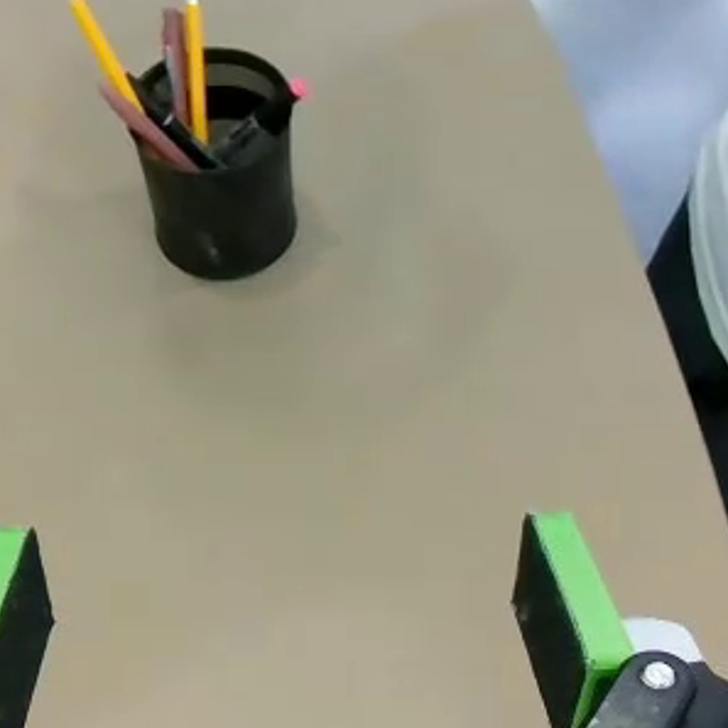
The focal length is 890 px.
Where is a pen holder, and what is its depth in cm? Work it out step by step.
Location: (221, 219)
Edge pixels: (211, 47), (220, 277)
Apparent size = sqrt((220 - 211)**2 + (277 - 47)**2) = 230 px
Real size ~ 12.4 cm
Distance = focal length * real size / apparent size = 890 * 12.4 / 230 = 48.0 cm
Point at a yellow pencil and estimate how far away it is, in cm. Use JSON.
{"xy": [106, 57], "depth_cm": 40.1}
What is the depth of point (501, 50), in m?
0.579
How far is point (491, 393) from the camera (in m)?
0.453
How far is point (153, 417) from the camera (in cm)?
45.3
